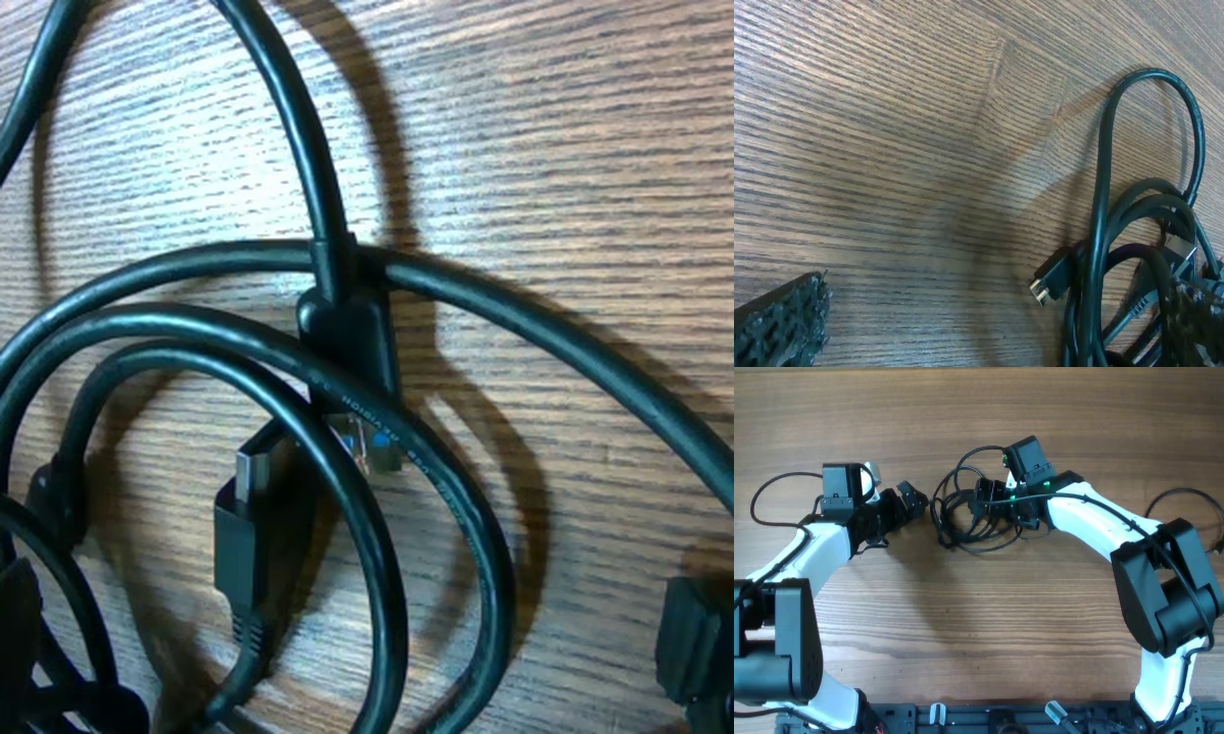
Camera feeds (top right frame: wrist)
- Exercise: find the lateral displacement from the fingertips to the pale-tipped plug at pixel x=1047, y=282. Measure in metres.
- Right by 0.02 m.
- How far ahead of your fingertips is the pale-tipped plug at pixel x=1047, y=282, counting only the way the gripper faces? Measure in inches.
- 2 in.
